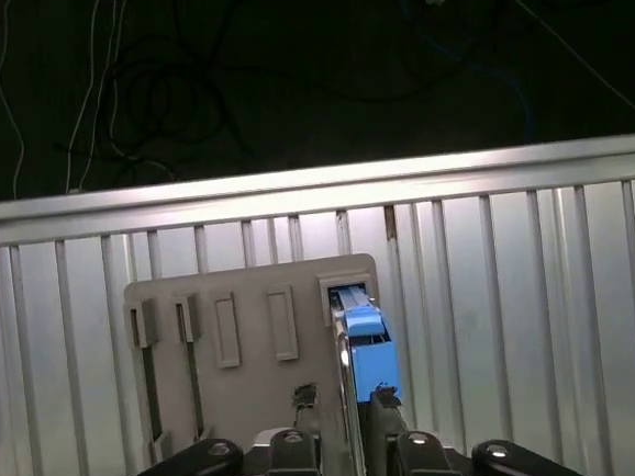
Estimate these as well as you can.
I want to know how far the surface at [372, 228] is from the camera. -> 14.3 in
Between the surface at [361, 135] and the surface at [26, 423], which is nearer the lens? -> the surface at [26, 423]
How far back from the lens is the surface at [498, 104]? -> 46.6 in
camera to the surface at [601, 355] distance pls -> 14.3 in
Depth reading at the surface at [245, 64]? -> 46.5 in
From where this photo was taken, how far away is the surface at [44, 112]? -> 47.5 in
